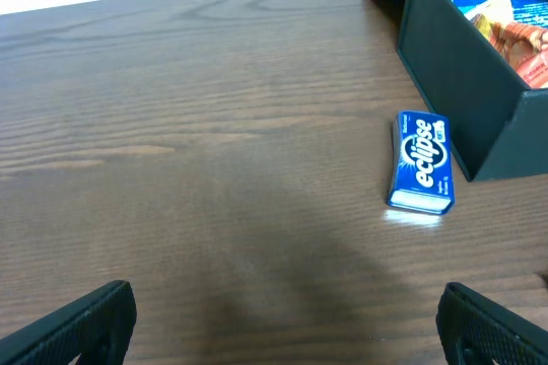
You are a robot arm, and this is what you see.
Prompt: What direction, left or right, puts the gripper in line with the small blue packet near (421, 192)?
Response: right

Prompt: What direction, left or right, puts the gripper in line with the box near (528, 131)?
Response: right

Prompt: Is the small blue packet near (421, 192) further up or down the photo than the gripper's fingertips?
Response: up

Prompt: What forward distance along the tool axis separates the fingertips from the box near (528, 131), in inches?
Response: 4.7

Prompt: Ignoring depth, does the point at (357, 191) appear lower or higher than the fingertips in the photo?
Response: higher

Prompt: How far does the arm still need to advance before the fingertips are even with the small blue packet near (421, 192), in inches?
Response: 4.5

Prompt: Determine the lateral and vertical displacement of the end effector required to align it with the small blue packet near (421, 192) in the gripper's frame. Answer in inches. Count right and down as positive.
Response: [3.5, 1.0]

